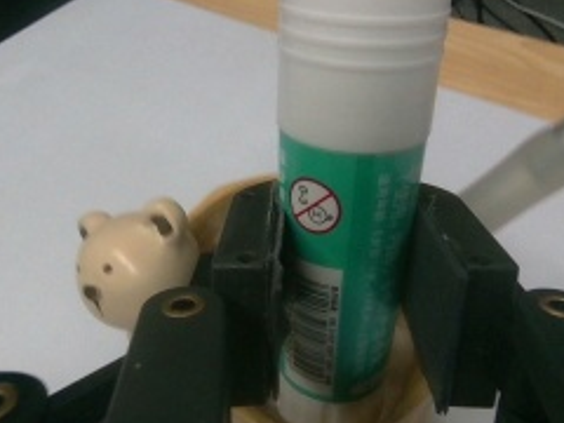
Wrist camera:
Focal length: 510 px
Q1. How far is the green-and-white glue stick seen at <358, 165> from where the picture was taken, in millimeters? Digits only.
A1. 77

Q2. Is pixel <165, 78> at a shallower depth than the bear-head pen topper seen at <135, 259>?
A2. no

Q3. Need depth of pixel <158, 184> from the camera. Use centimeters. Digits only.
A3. 26.0

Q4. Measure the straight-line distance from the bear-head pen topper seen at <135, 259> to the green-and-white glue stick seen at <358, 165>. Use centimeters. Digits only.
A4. 5.1

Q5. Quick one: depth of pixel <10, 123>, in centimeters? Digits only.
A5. 31.2

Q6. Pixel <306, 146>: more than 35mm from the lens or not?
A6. yes

